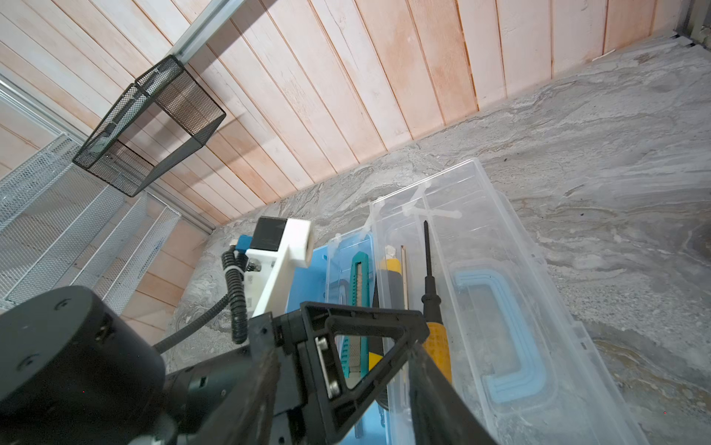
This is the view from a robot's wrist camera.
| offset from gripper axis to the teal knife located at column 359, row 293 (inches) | right by 1.1, down by 5.0 |
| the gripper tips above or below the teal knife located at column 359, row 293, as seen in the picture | below |
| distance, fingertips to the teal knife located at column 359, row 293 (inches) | 8.5 |
